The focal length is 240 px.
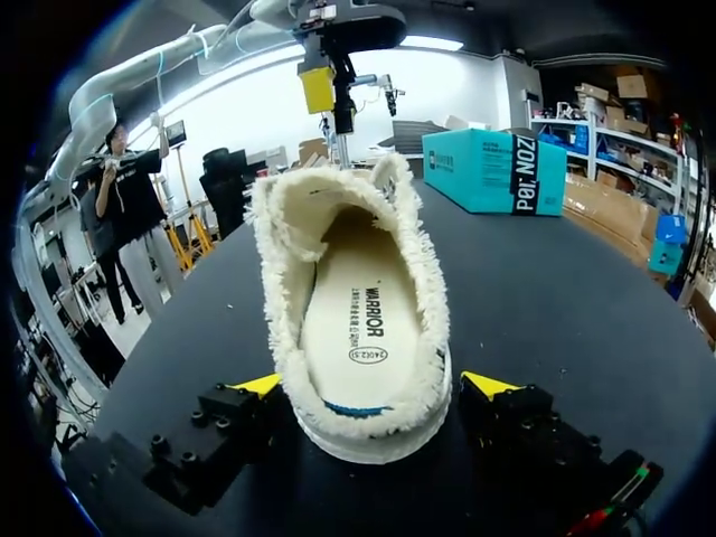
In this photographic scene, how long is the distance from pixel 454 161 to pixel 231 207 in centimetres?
186.8

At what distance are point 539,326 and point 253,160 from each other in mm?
3568

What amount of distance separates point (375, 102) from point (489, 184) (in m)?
2.866

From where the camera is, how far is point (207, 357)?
0.141 m

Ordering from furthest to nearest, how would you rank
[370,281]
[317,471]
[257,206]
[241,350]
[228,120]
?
[228,120], [241,350], [370,281], [257,206], [317,471]

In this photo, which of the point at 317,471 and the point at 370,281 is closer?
the point at 317,471

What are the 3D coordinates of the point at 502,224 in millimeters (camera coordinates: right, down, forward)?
(204, -96, 320)

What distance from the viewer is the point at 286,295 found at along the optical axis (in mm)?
93

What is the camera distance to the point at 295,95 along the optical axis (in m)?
2.248

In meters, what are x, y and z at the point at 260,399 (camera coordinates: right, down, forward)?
(-0.041, 0.041, 0.071)

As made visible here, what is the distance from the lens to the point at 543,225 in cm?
31.9

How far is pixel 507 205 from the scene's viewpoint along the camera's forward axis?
34.7 cm

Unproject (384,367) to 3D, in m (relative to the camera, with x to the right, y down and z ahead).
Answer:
(0.004, 0.031, 0.084)

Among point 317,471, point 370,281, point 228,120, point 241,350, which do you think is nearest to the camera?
point 317,471

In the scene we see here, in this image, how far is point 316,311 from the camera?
111mm

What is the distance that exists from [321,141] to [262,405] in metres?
1.888

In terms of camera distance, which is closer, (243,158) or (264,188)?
(264,188)

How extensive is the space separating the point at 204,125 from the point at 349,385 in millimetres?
3944

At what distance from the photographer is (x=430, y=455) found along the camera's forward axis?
0.276 feet

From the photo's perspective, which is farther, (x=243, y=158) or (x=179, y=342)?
(x=243, y=158)

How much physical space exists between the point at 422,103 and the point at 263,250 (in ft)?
11.049

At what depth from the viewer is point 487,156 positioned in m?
0.300

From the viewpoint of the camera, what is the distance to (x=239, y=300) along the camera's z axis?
0.664 ft
